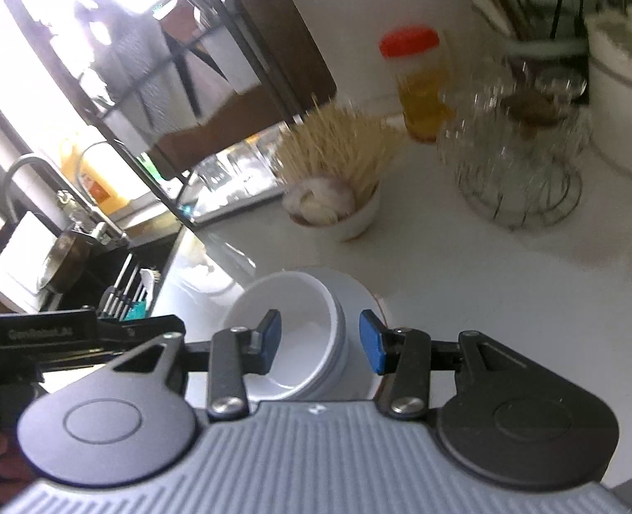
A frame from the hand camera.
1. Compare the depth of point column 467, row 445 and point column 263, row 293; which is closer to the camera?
Point column 467, row 445.
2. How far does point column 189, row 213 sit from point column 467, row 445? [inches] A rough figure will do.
Roughly 24 inches.
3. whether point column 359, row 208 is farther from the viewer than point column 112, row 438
Yes.
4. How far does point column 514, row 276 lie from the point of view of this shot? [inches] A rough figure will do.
Roughly 10 inches.
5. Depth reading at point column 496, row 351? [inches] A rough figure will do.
Roughly 3 inches.
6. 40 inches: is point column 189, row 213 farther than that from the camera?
No.
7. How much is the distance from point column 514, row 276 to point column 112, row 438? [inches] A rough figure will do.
Roughly 12 inches.
